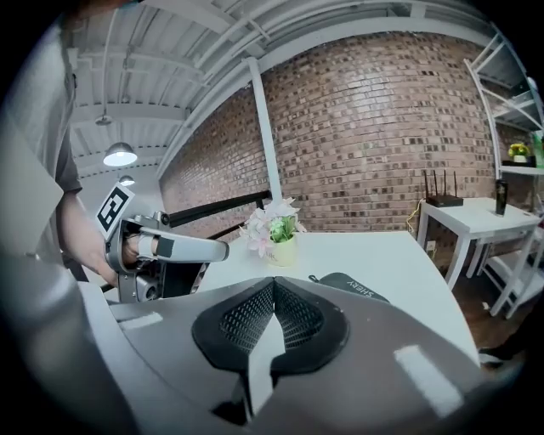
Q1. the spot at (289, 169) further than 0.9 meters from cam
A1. yes

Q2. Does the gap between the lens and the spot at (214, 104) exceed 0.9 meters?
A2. yes

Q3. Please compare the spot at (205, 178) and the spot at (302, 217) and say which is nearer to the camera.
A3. the spot at (302, 217)

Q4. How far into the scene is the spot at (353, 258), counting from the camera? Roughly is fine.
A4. Roughly 0.3 meters.

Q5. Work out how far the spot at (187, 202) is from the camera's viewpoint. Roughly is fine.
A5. That's 2.7 meters.

